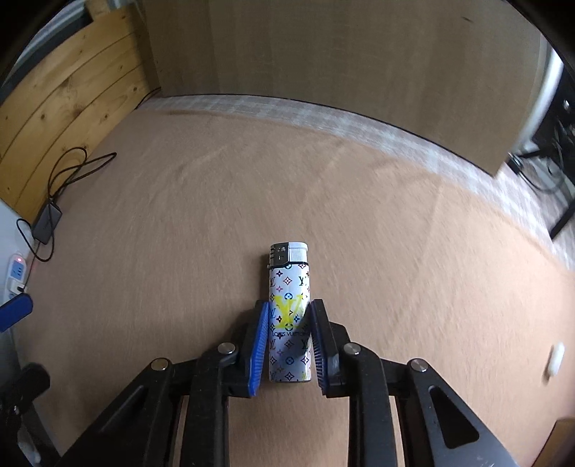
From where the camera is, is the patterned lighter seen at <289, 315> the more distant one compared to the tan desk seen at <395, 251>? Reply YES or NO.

NO

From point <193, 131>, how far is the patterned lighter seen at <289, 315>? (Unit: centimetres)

24.4 cm

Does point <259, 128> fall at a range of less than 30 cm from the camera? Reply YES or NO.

YES

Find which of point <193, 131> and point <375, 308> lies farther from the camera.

Point <193, 131>

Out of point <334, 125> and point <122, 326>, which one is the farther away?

Point <334, 125>

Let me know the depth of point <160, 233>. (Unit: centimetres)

16.8 cm

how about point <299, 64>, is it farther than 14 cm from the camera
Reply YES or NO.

YES

